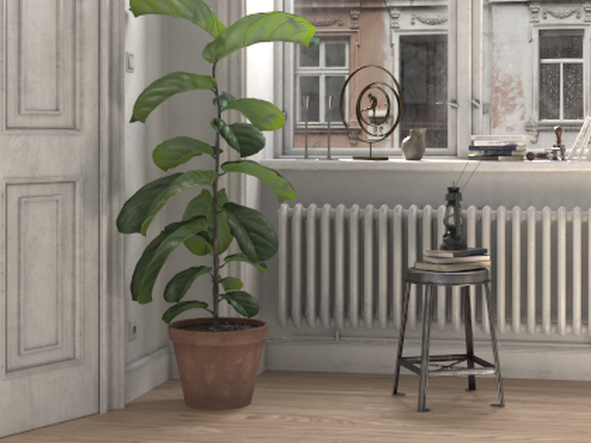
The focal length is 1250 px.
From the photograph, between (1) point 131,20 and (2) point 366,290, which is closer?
(1) point 131,20

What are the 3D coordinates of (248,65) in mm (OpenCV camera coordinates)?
(-203, -674, 5372)

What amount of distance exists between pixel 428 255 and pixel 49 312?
4.81 feet

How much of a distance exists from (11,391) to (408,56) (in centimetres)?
236

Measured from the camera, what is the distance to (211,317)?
5.46 m

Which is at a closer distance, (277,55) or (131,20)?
(131,20)

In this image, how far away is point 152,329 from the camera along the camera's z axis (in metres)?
5.36

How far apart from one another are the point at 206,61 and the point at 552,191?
1.60 meters

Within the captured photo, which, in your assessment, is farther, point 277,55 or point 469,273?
point 277,55

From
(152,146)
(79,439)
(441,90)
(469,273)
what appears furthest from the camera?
(441,90)

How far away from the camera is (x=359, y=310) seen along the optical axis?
18.0ft

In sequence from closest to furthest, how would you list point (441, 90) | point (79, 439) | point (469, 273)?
point (79, 439) < point (469, 273) < point (441, 90)

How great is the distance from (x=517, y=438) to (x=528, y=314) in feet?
3.15

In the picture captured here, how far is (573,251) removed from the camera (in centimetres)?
517

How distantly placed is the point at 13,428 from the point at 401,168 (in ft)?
6.45

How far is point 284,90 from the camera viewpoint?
5820mm

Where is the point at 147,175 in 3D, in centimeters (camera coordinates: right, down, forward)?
(-62, -20, 525)

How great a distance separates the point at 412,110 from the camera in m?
5.71

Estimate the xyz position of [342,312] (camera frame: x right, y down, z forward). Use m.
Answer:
(0.21, 0.39, 5.42)

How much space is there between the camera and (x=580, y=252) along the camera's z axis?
203 inches

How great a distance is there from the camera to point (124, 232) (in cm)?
470

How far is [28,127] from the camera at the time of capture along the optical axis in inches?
177

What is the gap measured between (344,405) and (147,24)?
1760 mm
